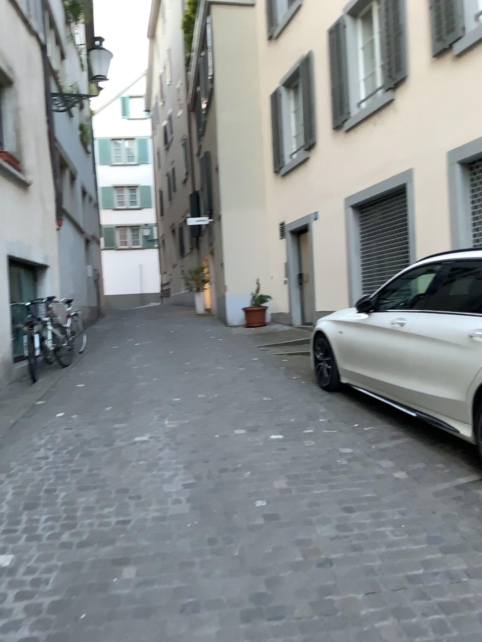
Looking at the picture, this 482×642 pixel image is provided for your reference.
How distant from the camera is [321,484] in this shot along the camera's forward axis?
3340 millimetres

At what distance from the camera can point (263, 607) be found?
217 cm

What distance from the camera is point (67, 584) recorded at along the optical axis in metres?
2.34

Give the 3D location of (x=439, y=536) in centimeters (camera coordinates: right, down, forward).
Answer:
(100, 111, 267)

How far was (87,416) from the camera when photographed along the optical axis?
494cm

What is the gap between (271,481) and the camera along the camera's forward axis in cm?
340

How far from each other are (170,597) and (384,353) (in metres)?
2.78

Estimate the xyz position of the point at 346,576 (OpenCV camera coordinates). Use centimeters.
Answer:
(47, 116, 236)

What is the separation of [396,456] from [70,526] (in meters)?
2.20

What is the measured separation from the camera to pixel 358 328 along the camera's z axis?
4848 millimetres

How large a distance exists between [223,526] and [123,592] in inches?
27.0

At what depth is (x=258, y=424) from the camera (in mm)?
4633

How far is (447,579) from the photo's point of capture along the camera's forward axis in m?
2.32

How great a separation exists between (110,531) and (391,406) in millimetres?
2602

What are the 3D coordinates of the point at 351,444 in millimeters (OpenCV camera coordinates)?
(843, 983, 4035)

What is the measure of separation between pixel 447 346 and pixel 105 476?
2445 mm

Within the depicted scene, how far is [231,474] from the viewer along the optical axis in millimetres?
3529
